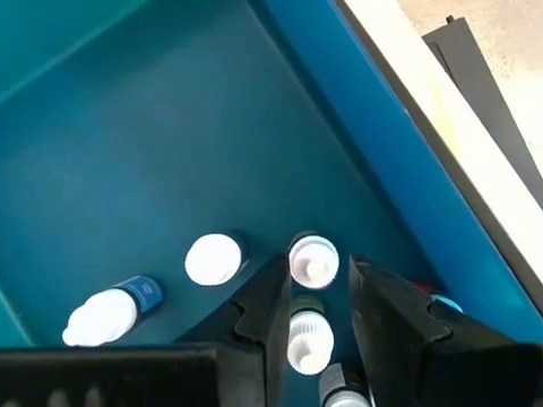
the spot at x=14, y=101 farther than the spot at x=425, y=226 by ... 4 centimetres
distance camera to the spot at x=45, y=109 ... 17 centimetres
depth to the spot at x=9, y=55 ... 16 centimetres
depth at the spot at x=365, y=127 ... 13 centimetres
